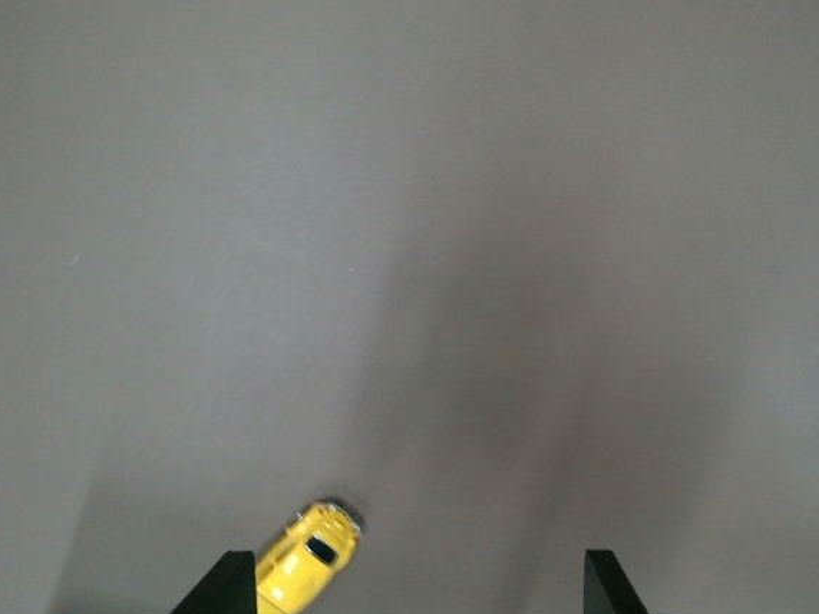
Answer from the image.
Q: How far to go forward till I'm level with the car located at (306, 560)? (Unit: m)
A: About 0.202 m along the axis.
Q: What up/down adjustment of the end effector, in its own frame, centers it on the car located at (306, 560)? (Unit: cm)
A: The gripper should go 9.7 cm down.
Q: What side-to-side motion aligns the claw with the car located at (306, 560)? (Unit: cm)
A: 9.1 cm to the left, more or less.
